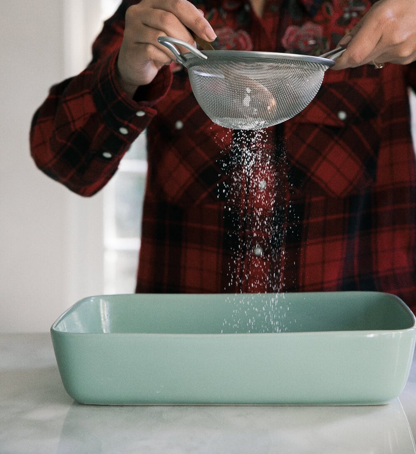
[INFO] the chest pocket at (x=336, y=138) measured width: 12 centimeters
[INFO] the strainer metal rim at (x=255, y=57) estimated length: 15 centimeters
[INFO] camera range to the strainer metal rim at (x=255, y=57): 81 centimeters
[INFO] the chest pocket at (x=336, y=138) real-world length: 17 centimeters
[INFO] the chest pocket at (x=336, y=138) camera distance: 108 centimeters
